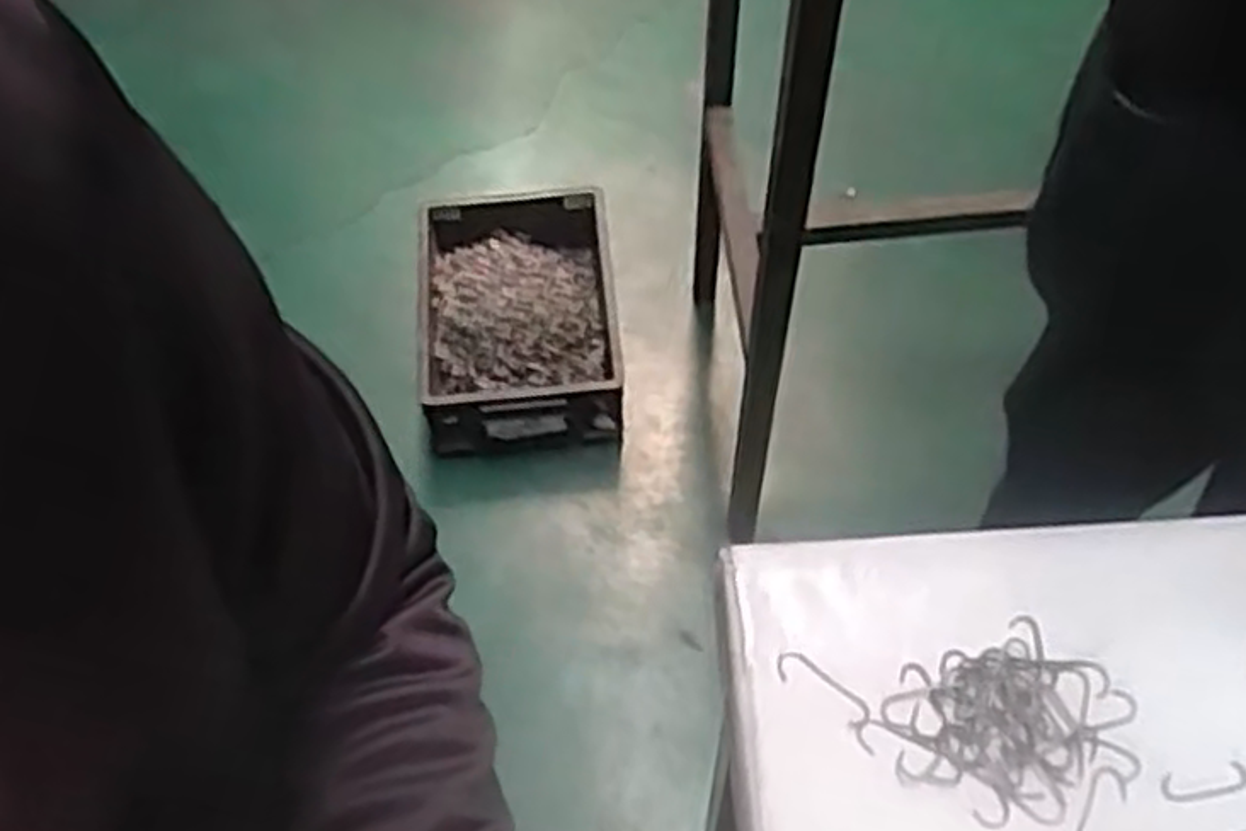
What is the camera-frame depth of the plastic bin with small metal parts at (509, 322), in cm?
153.1
